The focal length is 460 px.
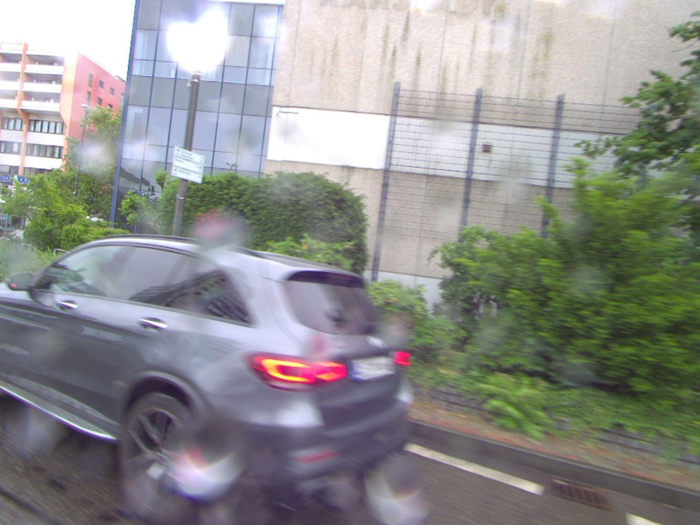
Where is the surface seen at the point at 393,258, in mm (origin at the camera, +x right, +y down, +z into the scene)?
(1307, -121, 14141)

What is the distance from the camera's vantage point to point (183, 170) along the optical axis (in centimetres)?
1026

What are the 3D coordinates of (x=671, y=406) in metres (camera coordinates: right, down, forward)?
(3.57, 1.54, 5.15)

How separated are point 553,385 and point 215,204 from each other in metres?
10.8

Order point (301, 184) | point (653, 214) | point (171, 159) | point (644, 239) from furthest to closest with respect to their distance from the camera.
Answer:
1. point (301, 184)
2. point (171, 159)
3. point (653, 214)
4. point (644, 239)

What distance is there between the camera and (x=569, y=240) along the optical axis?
6.22 metres

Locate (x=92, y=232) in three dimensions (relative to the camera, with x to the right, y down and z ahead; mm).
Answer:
(-10945, -1227, 19103)

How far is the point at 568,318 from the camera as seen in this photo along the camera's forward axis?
5647 millimetres

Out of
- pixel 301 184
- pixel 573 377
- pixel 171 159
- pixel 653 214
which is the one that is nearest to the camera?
pixel 653 214

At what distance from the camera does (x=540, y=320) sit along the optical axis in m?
5.93

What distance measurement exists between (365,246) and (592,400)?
25.0 ft

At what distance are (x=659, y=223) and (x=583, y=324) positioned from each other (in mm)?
1420

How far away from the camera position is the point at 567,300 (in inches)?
225

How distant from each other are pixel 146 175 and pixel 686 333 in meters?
9.91

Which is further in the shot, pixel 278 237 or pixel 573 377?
pixel 278 237

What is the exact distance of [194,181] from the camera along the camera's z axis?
1050cm

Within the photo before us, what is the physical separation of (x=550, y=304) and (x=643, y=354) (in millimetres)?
1235

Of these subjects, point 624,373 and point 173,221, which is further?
point 173,221

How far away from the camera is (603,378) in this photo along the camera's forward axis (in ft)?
18.4

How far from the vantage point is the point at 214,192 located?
1371 centimetres

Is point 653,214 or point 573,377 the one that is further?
point 573,377

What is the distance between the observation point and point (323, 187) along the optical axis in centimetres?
1195

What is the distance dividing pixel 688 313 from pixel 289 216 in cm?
892
